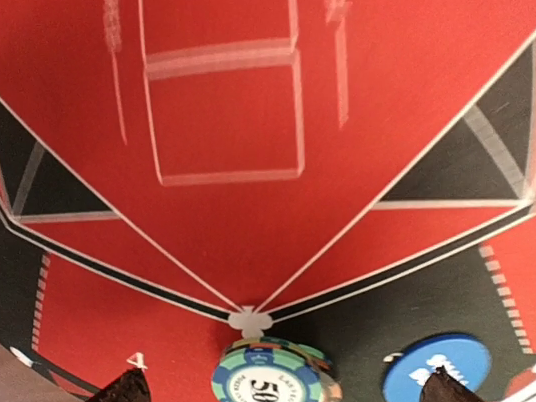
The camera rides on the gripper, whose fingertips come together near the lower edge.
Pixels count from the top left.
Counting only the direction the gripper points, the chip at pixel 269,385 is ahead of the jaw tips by 0.012 m.
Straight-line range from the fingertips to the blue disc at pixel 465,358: 0.081 m.
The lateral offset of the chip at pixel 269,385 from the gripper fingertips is 0.006 m left.
